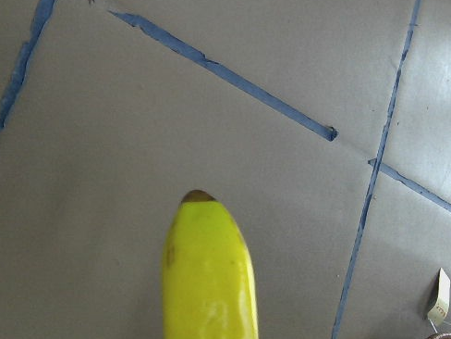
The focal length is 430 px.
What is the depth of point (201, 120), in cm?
34.3
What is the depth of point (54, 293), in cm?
28.4
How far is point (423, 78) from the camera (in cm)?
53.5
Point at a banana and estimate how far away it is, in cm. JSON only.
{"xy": [209, 287], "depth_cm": 13.8}
